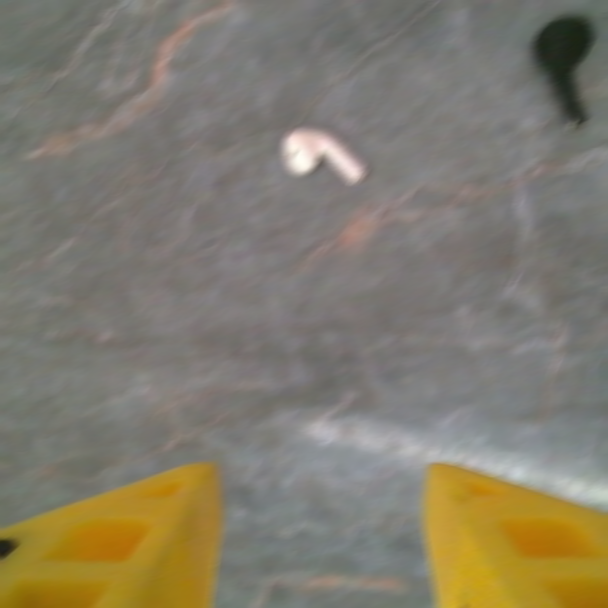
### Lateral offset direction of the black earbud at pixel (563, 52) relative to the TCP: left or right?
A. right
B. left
A.

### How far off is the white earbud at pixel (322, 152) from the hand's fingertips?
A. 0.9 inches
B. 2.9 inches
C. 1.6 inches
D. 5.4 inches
D.

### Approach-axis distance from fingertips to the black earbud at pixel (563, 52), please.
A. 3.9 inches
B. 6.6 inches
A.

